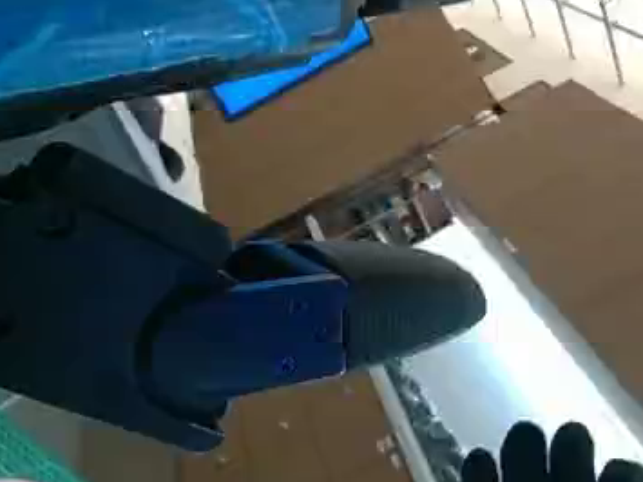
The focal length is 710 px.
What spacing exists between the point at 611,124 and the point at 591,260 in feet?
3.083

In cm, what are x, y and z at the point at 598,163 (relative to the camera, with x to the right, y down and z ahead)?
(121.5, -33.6, 304.1)

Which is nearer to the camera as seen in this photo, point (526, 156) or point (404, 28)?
point (526, 156)

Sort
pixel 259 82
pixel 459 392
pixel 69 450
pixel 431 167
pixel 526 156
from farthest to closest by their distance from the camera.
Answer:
1. pixel 431 167
2. pixel 526 156
3. pixel 459 392
4. pixel 69 450
5. pixel 259 82

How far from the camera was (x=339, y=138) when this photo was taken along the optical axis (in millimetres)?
4170

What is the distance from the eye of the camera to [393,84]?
4196mm

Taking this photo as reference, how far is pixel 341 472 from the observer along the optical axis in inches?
94.82

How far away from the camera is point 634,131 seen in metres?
3.110

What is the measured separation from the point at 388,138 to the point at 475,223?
43.13 inches

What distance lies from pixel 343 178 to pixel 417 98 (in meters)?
0.651

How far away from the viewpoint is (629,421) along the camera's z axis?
2171mm

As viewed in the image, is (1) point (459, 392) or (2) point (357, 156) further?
(2) point (357, 156)

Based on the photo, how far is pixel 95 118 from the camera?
977 millimetres

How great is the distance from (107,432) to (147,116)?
1.484 metres

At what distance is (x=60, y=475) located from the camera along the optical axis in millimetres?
593

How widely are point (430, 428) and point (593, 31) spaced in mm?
2890

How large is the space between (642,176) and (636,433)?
116.3 centimetres

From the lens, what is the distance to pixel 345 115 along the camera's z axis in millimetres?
4206

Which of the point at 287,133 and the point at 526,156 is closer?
the point at 526,156

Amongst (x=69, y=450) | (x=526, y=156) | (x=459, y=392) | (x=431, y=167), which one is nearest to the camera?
(x=69, y=450)

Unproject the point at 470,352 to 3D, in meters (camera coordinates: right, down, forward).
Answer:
(0.579, 0.429, 2.792)

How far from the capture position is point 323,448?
2.520 metres

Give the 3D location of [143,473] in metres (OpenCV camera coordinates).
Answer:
(-0.600, 0.785, 2.518)
